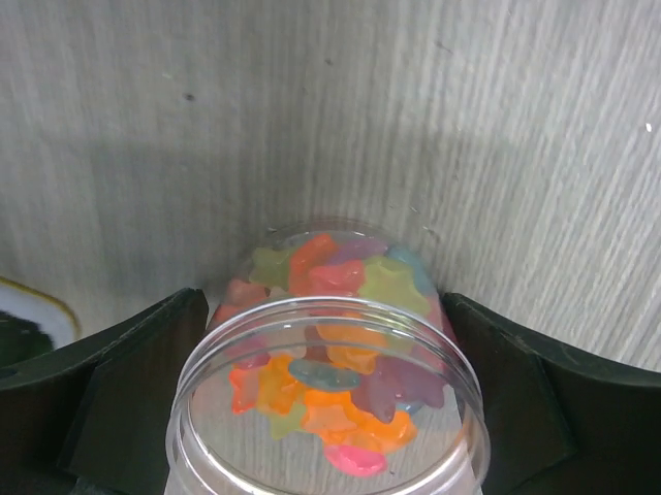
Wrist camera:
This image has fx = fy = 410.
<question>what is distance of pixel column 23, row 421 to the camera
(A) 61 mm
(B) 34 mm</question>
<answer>A</answer>
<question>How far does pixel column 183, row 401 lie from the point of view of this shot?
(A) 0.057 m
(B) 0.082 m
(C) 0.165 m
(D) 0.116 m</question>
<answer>D</answer>
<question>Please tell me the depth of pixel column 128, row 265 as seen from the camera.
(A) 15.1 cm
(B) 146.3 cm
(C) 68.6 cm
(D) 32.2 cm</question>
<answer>A</answer>
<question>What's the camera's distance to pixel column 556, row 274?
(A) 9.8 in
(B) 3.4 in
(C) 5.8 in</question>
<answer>C</answer>
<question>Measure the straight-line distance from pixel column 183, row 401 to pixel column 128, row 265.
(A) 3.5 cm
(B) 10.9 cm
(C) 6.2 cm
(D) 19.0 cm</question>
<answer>C</answer>
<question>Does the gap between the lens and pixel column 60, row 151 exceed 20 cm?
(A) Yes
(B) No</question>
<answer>B</answer>
